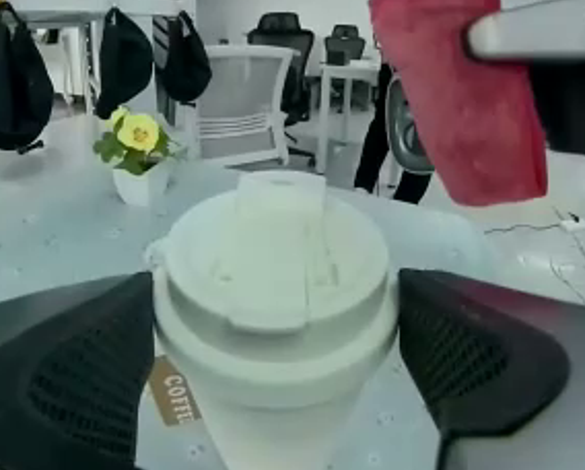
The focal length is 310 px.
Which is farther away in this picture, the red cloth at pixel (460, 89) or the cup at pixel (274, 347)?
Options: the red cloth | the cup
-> the red cloth
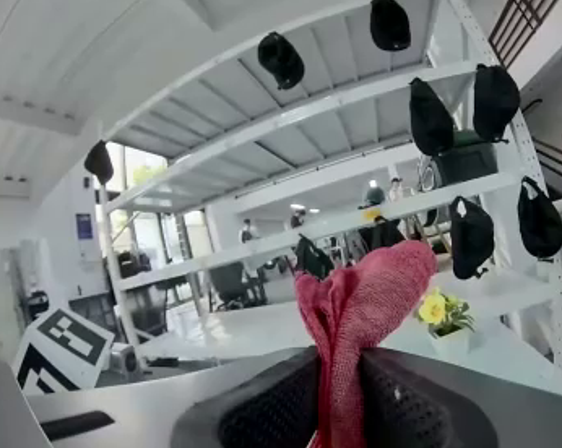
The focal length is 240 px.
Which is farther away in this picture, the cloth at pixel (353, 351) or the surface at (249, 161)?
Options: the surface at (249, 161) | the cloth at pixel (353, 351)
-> the surface at (249, 161)
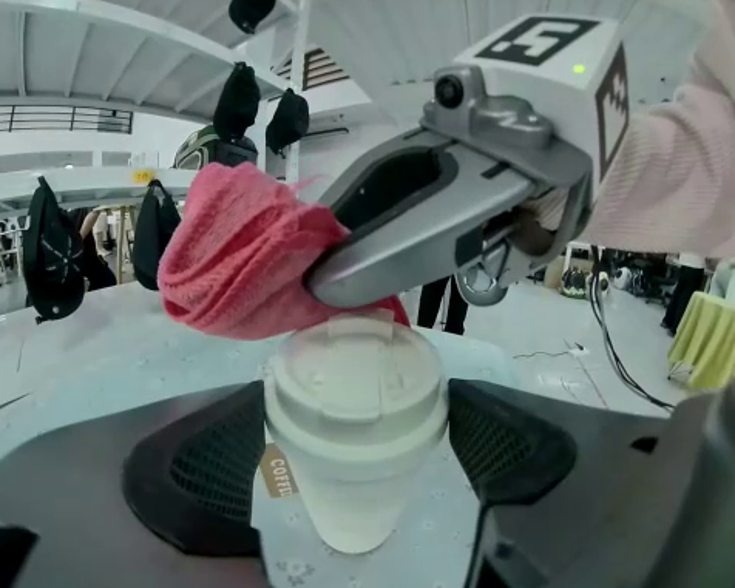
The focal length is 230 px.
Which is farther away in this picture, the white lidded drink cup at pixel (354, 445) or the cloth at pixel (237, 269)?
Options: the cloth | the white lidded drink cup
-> the cloth
